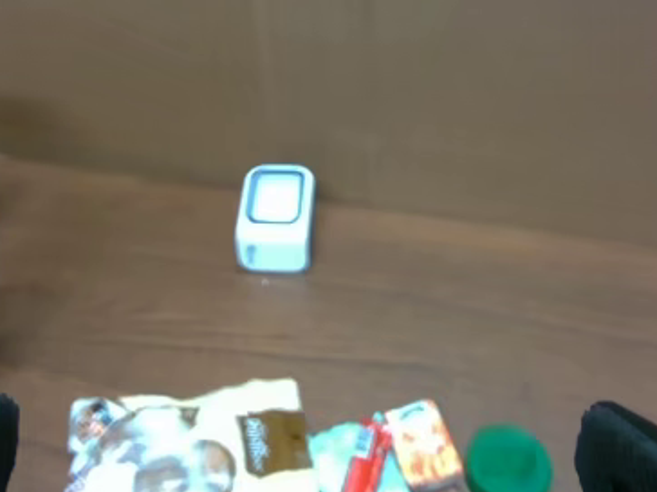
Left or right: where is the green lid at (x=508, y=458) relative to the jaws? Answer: right
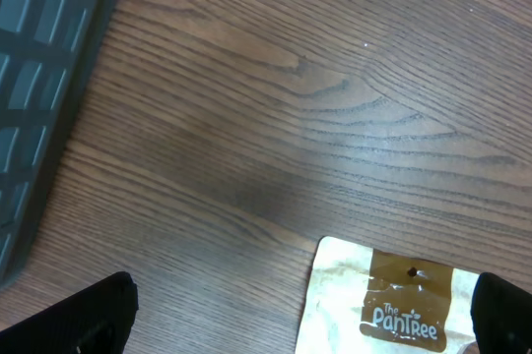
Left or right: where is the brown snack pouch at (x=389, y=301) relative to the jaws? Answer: right
